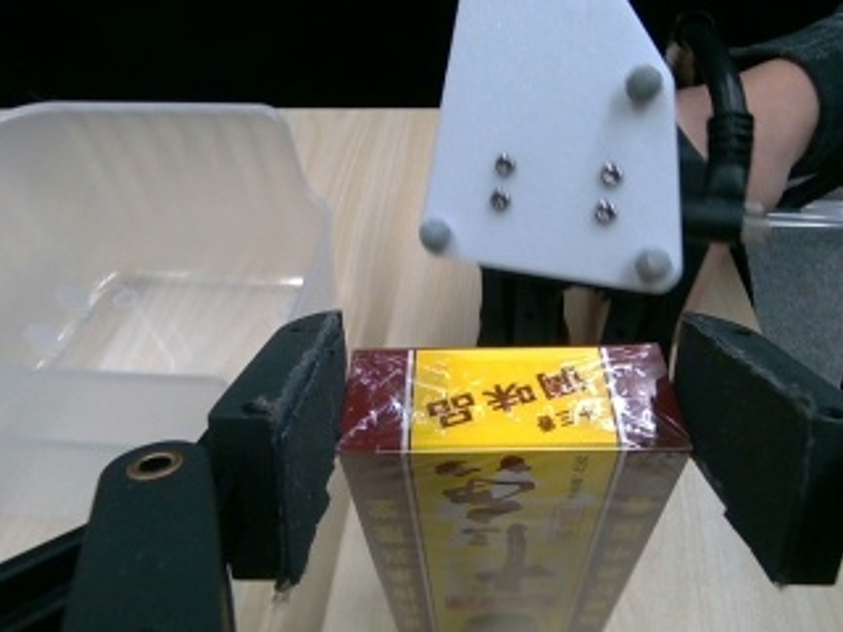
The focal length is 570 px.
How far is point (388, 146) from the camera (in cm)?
38.4
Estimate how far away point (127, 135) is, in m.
0.250
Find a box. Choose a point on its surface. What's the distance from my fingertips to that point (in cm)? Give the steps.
Where the fingertips would meet: pixel (509, 354), depth ≈ 11.4 cm
Box: pixel (512, 448), depth ≈ 8.2 cm
Forward = object depth - fingertip depth = 8.2 - 11.4 = -3.2 cm
Right of the fingertips ≈ -0.2 cm
Down from the fingertips ≈ 1.2 cm
Straight-line distance = √(forward² + right² + down²) = √((-3.2)² + (-0.2)² + 1.2²) = 3.4 cm
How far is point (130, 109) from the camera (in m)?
0.243
